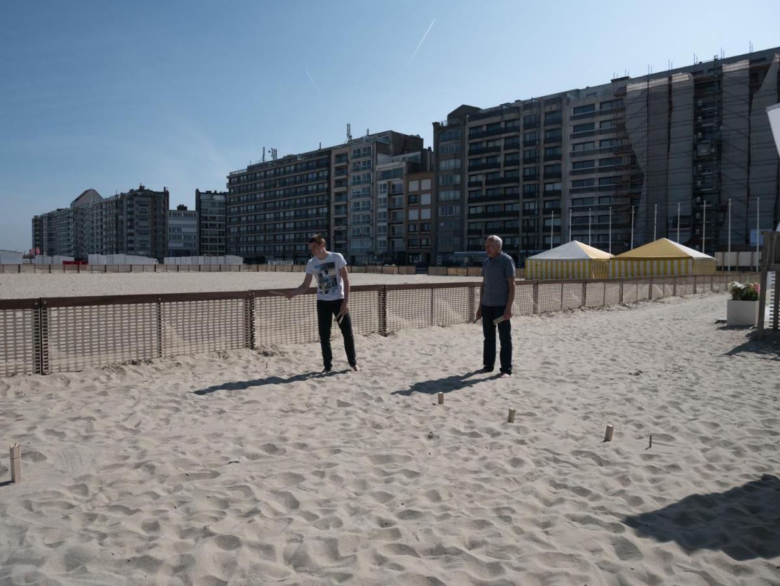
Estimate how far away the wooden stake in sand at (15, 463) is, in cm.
383.0
